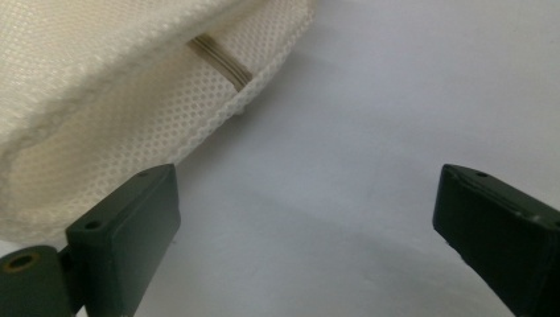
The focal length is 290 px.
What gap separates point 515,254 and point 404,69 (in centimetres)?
15.1

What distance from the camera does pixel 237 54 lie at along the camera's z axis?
0.142 meters

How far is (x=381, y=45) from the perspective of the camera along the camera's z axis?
0.204 m

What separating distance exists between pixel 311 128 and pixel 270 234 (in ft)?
0.221

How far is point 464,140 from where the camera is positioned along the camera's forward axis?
157 mm

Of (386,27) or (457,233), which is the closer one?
(457,233)

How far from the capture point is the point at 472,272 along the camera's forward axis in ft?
0.402

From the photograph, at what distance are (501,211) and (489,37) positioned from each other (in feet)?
0.610

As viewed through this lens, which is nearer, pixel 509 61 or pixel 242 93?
pixel 242 93

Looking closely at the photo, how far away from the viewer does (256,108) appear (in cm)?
18.4

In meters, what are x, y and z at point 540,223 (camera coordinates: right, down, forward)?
(0.055, 0.014, 0.060)

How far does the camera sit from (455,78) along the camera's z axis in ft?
0.594

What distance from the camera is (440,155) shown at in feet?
0.504

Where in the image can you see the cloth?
[99,99]

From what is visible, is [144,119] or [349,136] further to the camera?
[349,136]

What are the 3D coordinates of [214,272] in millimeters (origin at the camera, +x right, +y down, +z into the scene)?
(-30, 54, 134)

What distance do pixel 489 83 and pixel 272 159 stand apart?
14.2cm

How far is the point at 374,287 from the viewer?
12.4 cm
